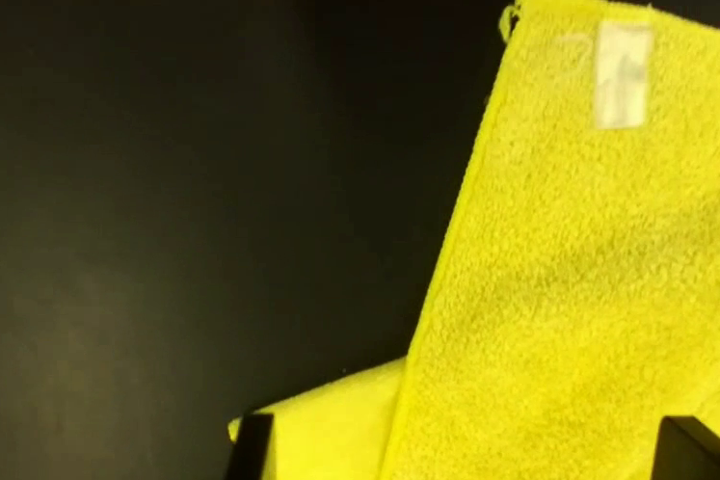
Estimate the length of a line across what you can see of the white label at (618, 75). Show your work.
Actual span ≈ 1.9 cm
Edge pixels: (595, 74), (648, 77)
Span in pixels = √((648 - 595)² + (77 - 74)²) = 53 px
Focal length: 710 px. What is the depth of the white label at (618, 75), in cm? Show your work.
Distance from the camera = focal length · actual span / span in pixels = 710 · 1.9 / 53 = 25.5 cm
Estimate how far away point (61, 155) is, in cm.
32.4
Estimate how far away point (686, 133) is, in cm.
26.7
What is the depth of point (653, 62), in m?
0.27
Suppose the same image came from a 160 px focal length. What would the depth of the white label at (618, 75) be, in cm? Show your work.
Distance from the camera = focal length · actual span / span in pixels = 160 · 1.9 / 53 = 5.7 cm
